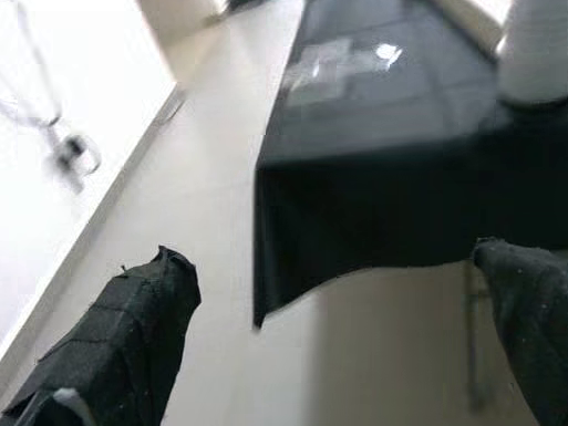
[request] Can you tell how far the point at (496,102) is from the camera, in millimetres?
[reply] 333 millimetres
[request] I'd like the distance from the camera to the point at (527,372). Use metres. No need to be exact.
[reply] 0.08 metres
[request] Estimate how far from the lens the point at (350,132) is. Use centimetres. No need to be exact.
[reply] 36 centimetres
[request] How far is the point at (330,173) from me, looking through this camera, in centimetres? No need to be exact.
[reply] 33 centimetres
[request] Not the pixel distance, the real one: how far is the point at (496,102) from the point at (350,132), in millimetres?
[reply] 111 millimetres
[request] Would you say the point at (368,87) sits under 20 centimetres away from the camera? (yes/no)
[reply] no
